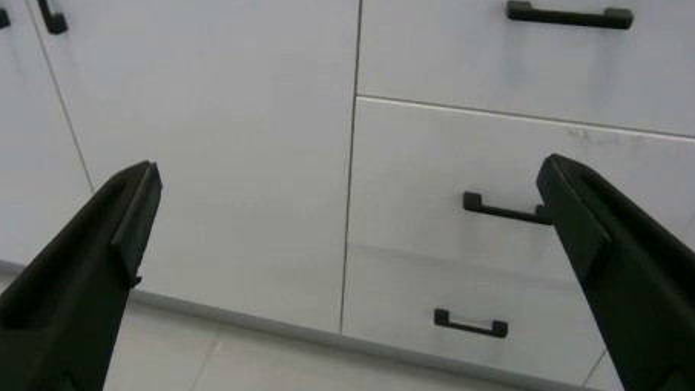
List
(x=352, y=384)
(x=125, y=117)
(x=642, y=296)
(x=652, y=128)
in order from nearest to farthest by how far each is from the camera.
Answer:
(x=642, y=296)
(x=652, y=128)
(x=125, y=117)
(x=352, y=384)

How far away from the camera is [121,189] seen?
11.3 centimetres

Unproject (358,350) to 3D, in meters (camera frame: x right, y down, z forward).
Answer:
(0.015, 0.258, 0.822)

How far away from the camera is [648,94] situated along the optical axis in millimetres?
484

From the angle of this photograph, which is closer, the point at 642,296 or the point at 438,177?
the point at 642,296

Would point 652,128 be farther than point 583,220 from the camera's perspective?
Yes

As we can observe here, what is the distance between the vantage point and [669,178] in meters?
0.53

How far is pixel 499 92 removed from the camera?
0.50 metres

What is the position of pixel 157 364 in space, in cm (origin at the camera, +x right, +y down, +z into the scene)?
(-31.6, 28.0, 79.6)

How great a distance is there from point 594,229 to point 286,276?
626 millimetres

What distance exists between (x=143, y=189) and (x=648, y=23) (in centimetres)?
47.6

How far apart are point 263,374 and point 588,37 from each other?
0.65 m

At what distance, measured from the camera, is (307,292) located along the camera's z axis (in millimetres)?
720

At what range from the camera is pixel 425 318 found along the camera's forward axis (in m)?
0.71

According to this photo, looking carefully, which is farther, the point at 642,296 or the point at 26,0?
the point at 26,0

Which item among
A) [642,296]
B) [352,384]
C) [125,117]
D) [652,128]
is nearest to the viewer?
[642,296]

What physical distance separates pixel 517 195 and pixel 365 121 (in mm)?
187

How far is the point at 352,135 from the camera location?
0.56 meters

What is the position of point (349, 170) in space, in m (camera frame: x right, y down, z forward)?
(-0.001, -0.027, 0.585)

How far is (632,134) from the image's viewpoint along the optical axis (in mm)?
506

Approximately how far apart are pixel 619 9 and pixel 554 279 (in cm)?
32.1

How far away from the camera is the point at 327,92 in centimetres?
53.3

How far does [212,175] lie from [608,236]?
57.0 centimetres
